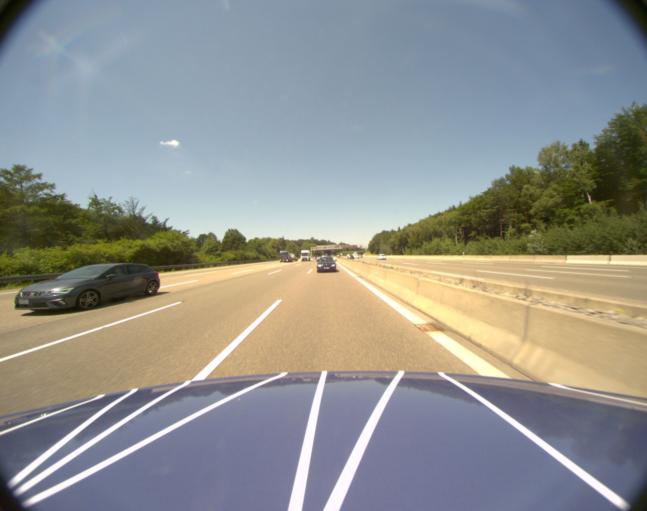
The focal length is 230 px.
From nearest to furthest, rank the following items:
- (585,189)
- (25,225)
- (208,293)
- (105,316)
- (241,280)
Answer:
(105,316)
(208,293)
(241,280)
(25,225)
(585,189)

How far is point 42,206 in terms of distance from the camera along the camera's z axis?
3320cm

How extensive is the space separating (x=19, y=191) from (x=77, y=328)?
42335 millimetres

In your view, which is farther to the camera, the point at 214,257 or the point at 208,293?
the point at 214,257

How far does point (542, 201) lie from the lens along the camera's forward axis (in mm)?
45799

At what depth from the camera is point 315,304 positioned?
7740 mm

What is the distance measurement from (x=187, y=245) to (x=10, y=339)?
37666 mm

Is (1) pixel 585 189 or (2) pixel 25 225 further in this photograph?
(1) pixel 585 189

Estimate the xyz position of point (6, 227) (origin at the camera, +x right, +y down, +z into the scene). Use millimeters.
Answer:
(-48408, -4581, 34504)

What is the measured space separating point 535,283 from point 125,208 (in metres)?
66.9

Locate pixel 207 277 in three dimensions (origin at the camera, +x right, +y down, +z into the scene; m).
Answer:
(-10.24, 1.65, 19.80)

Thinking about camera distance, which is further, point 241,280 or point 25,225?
point 25,225

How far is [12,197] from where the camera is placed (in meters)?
30.9

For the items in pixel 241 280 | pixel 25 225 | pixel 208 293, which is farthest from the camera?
pixel 25 225

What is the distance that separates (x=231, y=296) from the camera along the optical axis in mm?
9753

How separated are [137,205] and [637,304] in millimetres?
71392

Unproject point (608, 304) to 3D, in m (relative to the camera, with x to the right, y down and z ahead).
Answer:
(8.35, 1.36, 6.67)

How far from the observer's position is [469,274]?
1636 cm

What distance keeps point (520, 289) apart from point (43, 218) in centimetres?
5803

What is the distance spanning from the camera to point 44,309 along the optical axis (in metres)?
6.89

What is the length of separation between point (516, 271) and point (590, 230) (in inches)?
1257

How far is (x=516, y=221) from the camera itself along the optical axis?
59641 mm

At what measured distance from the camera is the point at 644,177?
37306 mm
